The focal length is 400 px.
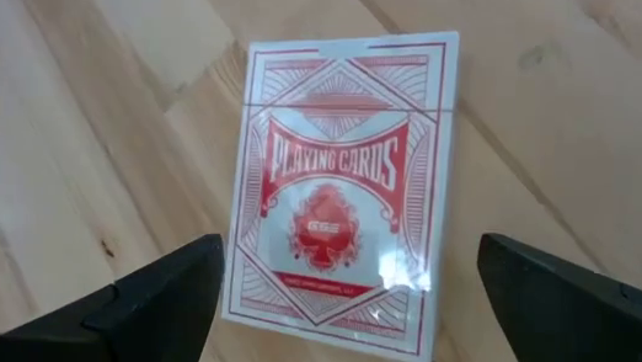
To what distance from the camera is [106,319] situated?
6.1 centimetres

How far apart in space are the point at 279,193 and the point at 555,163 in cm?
8.1

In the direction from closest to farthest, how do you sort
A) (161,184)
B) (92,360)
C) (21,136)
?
(92,360), (161,184), (21,136)

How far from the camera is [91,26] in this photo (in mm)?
184

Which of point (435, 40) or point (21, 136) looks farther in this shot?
point (21, 136)

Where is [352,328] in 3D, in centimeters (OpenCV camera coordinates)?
(0.9, 4.2, 11.5)

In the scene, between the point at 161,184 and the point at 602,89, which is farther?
the point at 161,184

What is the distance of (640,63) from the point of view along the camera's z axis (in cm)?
10.8

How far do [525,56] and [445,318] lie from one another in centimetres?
8.3

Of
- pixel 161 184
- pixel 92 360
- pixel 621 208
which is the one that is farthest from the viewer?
pixel 161 184

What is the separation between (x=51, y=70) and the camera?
0.191 metres

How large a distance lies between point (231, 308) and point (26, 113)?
15.4 cm

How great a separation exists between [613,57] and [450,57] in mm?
46

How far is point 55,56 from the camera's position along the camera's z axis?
0.626 feet

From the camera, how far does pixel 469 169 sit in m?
0.122

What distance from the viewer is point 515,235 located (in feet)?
0.381

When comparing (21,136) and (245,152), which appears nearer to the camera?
(245,152)

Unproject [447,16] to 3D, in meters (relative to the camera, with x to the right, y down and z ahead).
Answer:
(0.040, -0.052, 0.127)

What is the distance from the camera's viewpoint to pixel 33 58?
7.74 inches

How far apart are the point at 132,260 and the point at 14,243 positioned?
7.7cm

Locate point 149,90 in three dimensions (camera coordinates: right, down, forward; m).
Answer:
(-0.073, -0.038, 0.168)

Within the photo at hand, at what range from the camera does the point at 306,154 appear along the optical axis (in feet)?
0.399

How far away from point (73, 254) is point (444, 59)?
6.87 inches
